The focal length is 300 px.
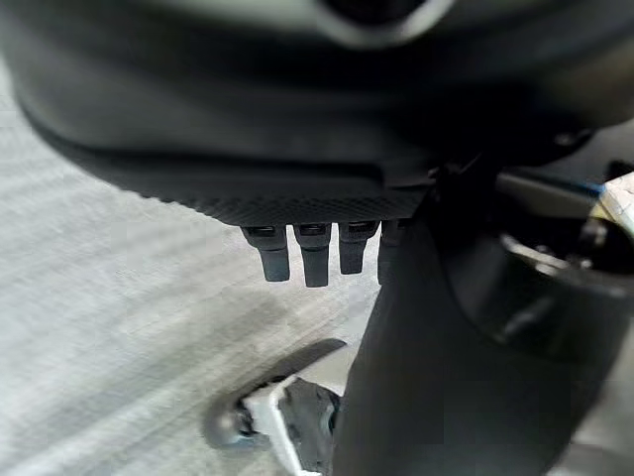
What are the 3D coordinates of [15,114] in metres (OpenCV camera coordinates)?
(-0.364, -0.157, 0.339)

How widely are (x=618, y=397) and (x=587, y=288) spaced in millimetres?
95

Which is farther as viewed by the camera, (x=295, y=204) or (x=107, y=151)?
(x=295, y=204)

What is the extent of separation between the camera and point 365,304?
0.454m

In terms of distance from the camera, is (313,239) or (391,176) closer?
(391,176)

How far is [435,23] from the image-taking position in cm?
3.8

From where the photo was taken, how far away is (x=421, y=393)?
66 millimetres

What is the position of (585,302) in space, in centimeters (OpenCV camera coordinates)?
(4.0, 0.8, 4.7)

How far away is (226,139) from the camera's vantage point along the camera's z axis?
5.4cm

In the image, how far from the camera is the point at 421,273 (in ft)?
0.217

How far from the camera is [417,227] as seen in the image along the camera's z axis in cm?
6.8

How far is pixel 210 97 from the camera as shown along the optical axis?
46mm

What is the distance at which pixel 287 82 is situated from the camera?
4.4cm

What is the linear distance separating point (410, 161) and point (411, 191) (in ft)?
0.036

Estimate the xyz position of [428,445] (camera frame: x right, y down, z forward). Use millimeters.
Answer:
(21, 42, 66)

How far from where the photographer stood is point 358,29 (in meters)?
0.038

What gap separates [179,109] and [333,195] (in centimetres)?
3.6

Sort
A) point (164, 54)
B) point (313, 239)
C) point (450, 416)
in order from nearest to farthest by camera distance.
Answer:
point (164, 54) → point (450, 416) → point (313, 239)

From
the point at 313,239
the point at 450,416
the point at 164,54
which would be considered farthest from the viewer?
the point at 313,239

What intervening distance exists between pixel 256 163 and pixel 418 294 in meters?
0.044

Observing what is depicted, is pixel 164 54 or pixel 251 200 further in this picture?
pixel 251 200

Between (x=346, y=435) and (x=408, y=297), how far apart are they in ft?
0.186
